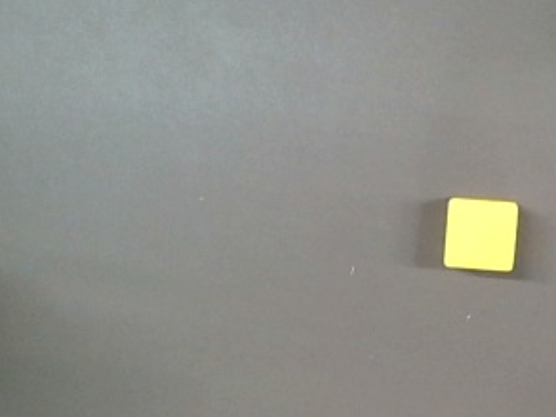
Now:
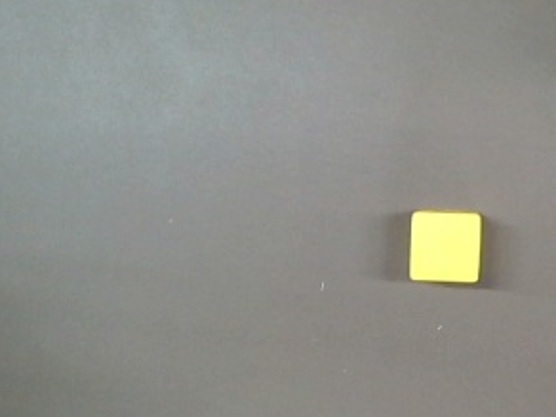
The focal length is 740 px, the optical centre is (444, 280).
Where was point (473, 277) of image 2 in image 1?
[507, 266]
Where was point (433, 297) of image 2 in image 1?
[464, 286]
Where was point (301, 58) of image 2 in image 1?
[341, 39]
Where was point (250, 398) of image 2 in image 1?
[274, 382]
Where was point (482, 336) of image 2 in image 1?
[512, 327]
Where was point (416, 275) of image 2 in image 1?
[449, 262]
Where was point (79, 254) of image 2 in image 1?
[106, 229]
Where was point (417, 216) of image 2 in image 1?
[454, 202]
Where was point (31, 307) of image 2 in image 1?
[55, 281]
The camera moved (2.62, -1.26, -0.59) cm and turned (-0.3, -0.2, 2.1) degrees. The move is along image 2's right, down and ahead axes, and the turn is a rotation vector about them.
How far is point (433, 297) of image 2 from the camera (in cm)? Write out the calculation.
Same point in image 1: (464, 286)
Lens distortion: small
Corrected for the turn = (464, 286) rotated by (0.3, 0.2, -2.1) degrees = (467, 281)
Shift in x = 467 - 433 = 34 px
Pixels from centre = 467 - 444 = 23 px
Depth = (focal length * move right - pixels from centre * move ahead) / shift = (740 * 2.62 - 23 * (-0.59)) / 34 = (1938.8 - (-13.57)) / 34 = 1952.37 / 34 = 57.4 cm
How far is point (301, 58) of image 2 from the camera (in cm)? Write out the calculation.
Same point in image 1: (341, 39)
Lens distortion: small
Corrected for the turn = (341, 39) rotated by (0.3, 0.2, -2.1) degrees = (335, 39)
Shift in x = 335 - 301 = 34 px
Pixels from centre = 335 - 444 = -109 px
Depth = (focal length * move right - pixels from centre * move ahead) / shift = (740 * 2.62 - (-109) * (-0.59)) / 34 = (1938.8 - 64.31) / 34 = 1874.49 / 34 = 55.1 cm
